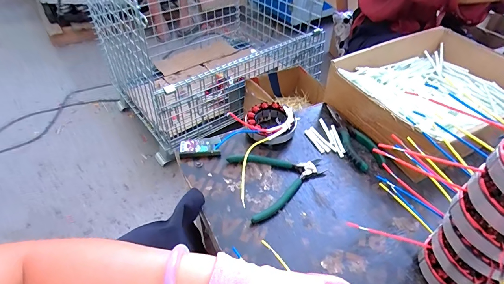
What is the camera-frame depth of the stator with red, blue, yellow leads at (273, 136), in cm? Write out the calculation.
Edges: (292, 109), (240, 197)
Real size parallel to the image plane ≈ 16.4 cm
Apparent size = √((292 − 240)² + (197 − 109)²) = 102 px
Focal length ≈ 300 px
Depth = focal length × real size / apparent size = 300 × 16.4 / 102 = 48.2 cm
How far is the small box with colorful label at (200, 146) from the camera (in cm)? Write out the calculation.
Edges: (179, 151), (220, 149)
Real size parallel to the image plane ≈ 6.7 cm
Apparent size = √((220 − 179)² + (151 − 149)²) = 41 px
Depth = focal length × real size / apparent size = 300 × 6.7 / 41 = 49.0 cm
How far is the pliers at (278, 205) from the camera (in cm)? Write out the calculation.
Edges: (226, 159), (321, 159)
Real size parallel to the image plane ≈ 14.4 cm
Apparent size = 321 − 226 = 95 px
Depth = focal length × real size / apparent size = 300 × 14.4 / 95 = 45.5 cm
